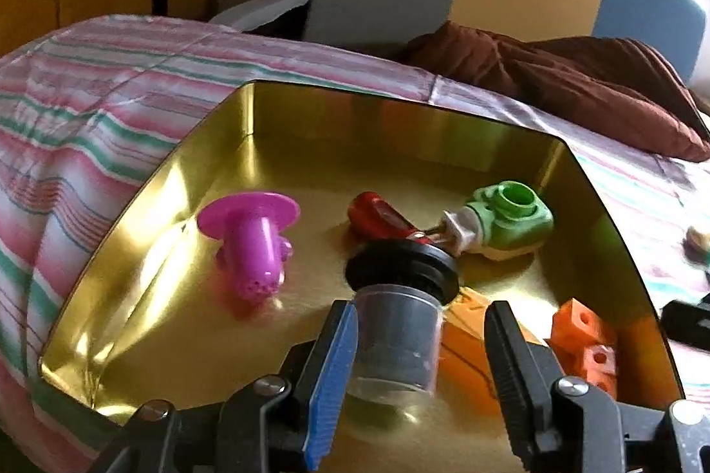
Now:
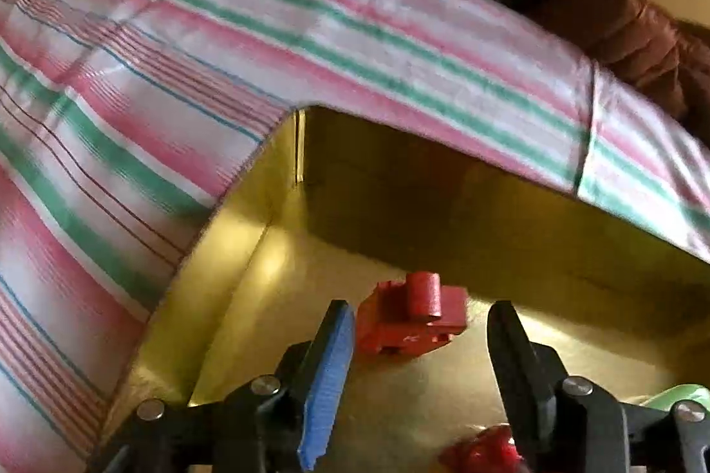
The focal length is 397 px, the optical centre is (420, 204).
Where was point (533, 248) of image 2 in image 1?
[383, 144]
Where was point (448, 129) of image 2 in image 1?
hidden
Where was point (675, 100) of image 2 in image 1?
[505, 83]
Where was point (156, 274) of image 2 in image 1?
hidden
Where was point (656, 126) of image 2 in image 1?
[488, 98]
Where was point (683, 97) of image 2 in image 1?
[511, 79]
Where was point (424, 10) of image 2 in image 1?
[316, 62]
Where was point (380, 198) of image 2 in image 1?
[294, 132]
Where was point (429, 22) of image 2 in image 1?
[319, 67]
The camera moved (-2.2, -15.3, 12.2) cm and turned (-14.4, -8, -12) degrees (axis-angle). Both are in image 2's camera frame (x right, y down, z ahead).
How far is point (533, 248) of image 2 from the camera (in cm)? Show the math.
Match in image 1: (383, 144)
Lens distortion: small
Corrected for the turn = (383, 144) rotated by (14.4, 8, 12) degrees = (463, 35)
Parallax in y = 35 − 248 = -213 px
Pixels from centre = 35 − 204 = -169 px
Depth = (focal length × move down − pixels from centre × move ahead) ÷ parallax = (397 × (-15.3) − (-169) × 12.2) ÷ (-213) = (-6074.1 − (-2061.8)) ÷ (-213) = -4012.3 ÷ (-213) = 18.8 cm
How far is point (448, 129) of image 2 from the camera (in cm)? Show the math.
Match in image 1: hidden, so can't triangulate
Depth ≈ 23.1 cm
